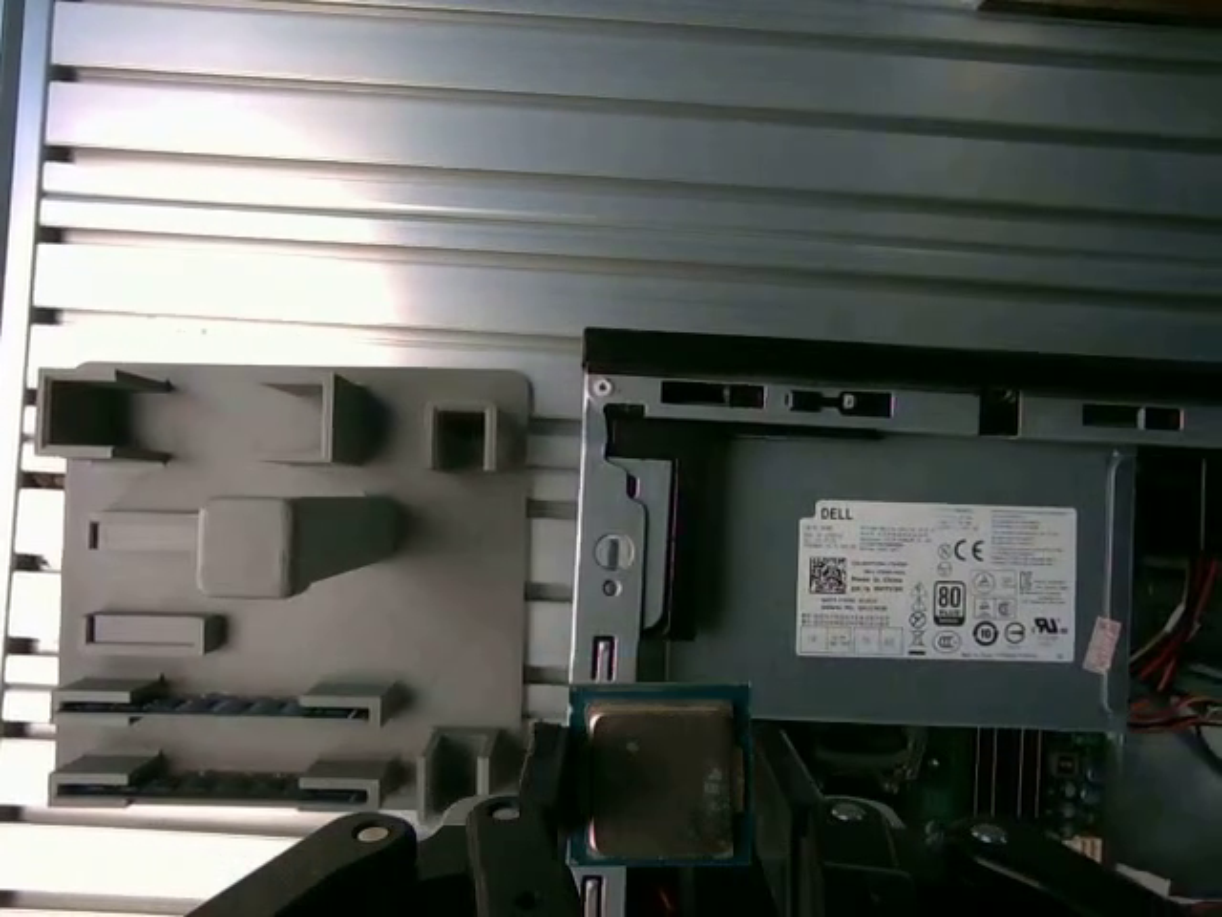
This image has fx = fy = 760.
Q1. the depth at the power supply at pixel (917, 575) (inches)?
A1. 8.1 inches.

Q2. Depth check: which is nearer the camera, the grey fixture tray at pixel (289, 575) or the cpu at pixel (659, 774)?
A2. The cpu.

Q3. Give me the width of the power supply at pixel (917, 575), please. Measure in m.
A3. 0.078 meters.

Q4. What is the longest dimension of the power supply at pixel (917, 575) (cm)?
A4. 12.1 centimeters.

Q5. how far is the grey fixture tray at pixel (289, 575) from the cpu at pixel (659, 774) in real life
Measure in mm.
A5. 126 millimeters.

